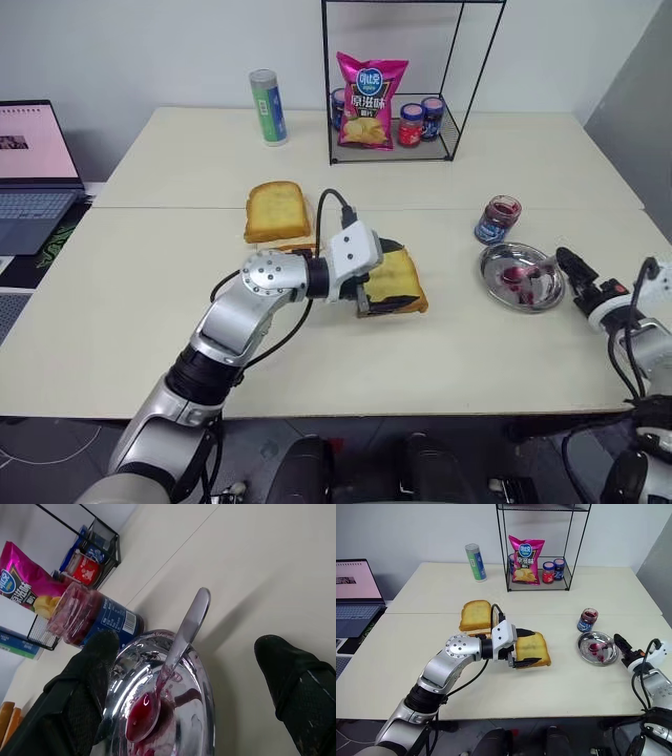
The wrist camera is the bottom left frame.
| range the slim silvery spoon at column 171, row 666 to the point at column 135, row 617 | 10.4 centimetres |
| straight-line distance the point at column 87, row 598 to the point at column 127, row 716 | 11.1 centimetres |
| nearer to lens (the slim silvery spoon at column 171, row 666 / the point at column 125, row 729) | the slim silvery spoon at column 171, row 666 |
| the point at column 278, row 590 depth from viewpoint | 12.7 centimetres |
| closest to lens, the point at column 315, row 603 or the point at column 87, row 598 | the point at column 315, row 603 |
| camera range to the point at column 127, row 716 | 17.5 centimetres |
| depth reading for the point at column 185, row 584 | 21.0 centimetres |
| lens-to-point at column 135, row 617 distance | 22.4 centimetres |
